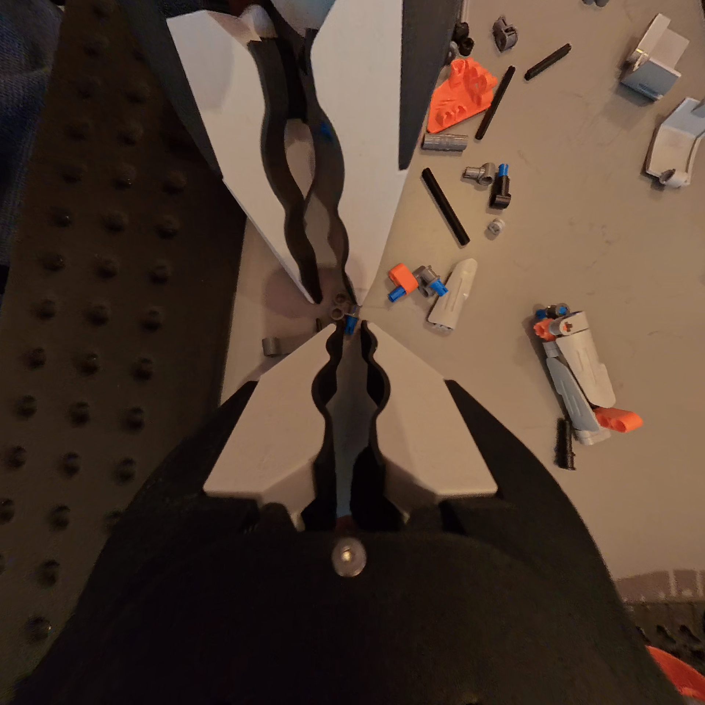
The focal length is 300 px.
Operator: Of point (297, 87) and point (632, 251), which is a longer way from the camera?
Robot: point (632, 251)
Operator: point (549, 347) further than 300 millimeters from cam
True or false?
Robot: false
Operator: Is point (113, 613) less than 20 millimeters away from where the picture was taken? True or false?
Robot: false
